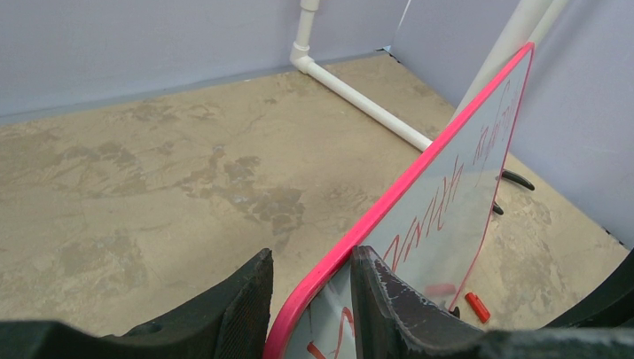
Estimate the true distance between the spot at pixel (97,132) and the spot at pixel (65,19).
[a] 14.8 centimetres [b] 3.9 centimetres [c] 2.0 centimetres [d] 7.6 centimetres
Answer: a
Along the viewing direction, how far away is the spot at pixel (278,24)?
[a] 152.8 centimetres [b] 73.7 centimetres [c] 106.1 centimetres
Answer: b
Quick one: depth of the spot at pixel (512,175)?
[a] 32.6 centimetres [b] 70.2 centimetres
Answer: b
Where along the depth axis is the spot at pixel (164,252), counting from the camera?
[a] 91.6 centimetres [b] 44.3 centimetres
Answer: b
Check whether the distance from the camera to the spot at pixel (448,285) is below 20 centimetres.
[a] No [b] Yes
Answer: a
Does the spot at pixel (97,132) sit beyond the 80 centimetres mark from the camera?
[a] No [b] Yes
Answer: a
